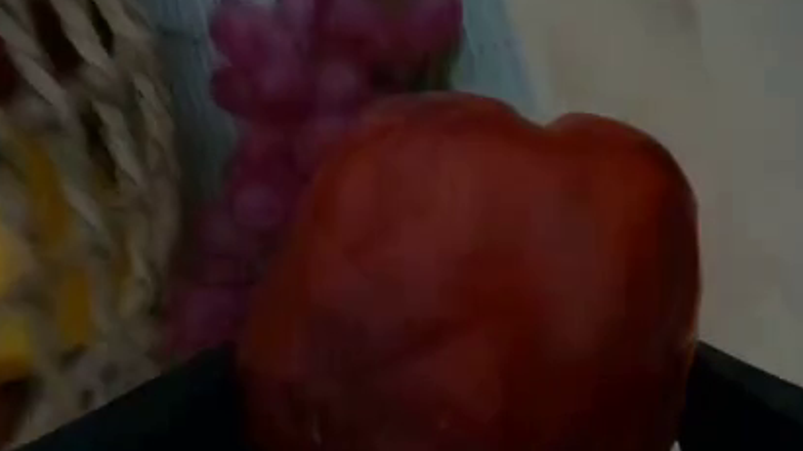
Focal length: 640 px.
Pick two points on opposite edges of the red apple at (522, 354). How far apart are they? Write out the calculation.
Physical size ≈ 6.5 cm
Endpoints: (239, 351), (692, 357)
Size in the image = √((692 − 239)² + (357 − 351)²) = 453 px
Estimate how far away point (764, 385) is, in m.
0.087
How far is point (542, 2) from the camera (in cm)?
20.8
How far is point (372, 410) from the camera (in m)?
0.081
